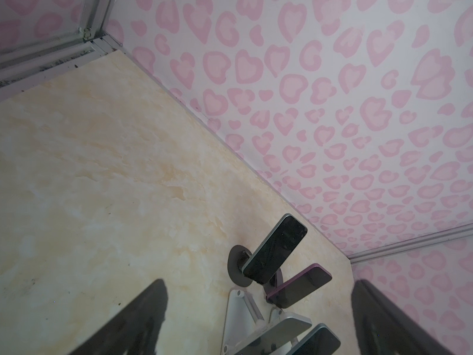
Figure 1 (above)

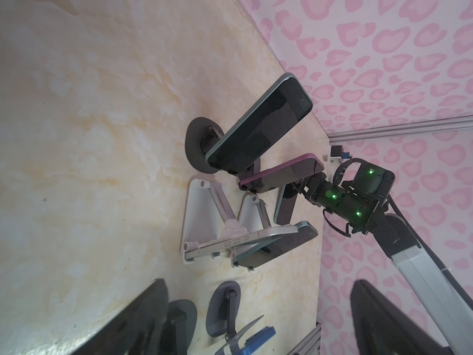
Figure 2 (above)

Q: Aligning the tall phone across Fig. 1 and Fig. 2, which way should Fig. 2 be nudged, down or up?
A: down
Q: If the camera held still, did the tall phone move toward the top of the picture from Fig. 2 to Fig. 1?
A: no
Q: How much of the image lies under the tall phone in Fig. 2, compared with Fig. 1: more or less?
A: more
